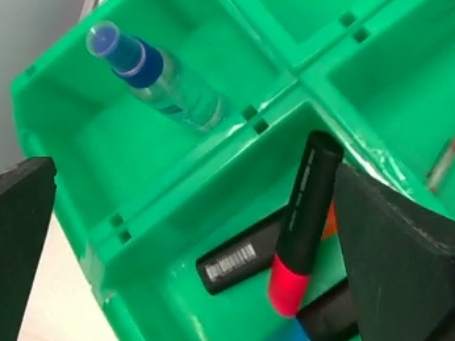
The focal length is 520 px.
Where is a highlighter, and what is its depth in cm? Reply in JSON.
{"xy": [312, 192], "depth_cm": 25.2}
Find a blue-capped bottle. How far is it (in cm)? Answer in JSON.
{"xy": [161, 80], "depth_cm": 26.4}
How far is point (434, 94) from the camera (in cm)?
29.8
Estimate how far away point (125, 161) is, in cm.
35.9
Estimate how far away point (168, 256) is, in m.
0.307
